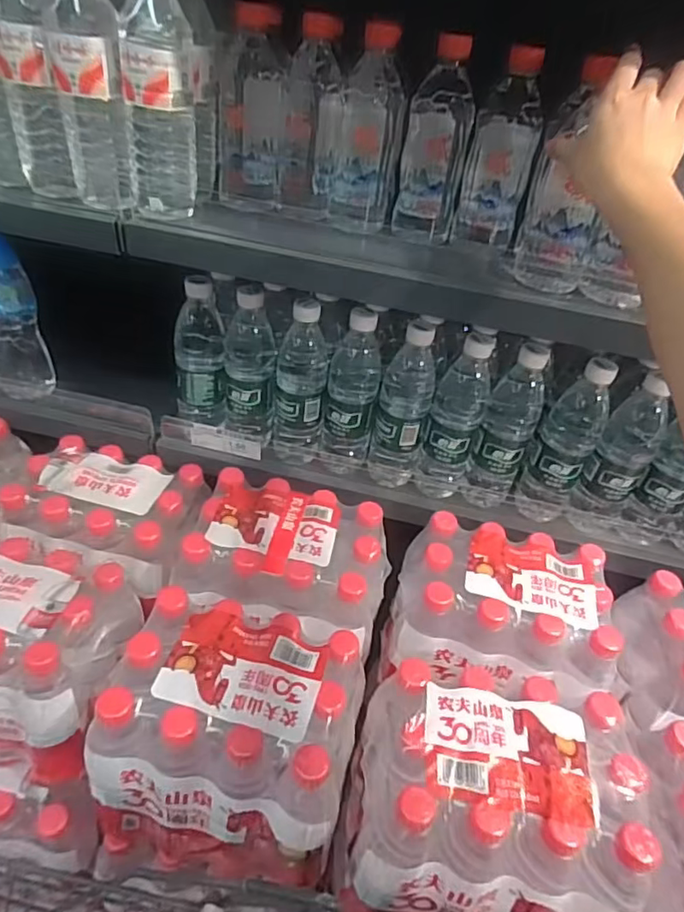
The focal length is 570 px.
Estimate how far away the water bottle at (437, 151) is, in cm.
62.0
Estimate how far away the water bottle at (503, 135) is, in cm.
61.9
